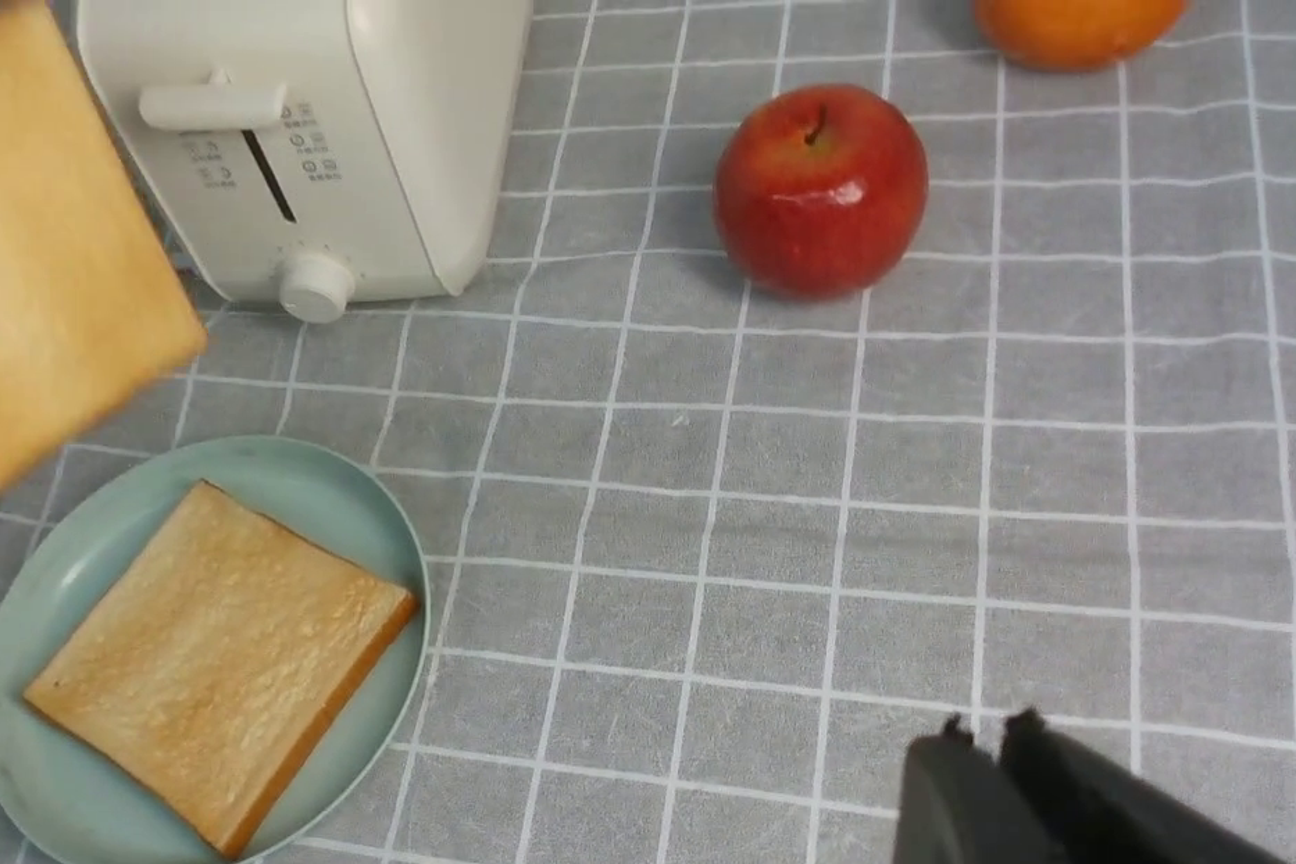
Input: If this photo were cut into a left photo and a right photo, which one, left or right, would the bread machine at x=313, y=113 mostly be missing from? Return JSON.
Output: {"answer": "right"}
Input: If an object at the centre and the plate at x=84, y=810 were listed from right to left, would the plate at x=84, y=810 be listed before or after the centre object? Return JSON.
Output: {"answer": "after"}
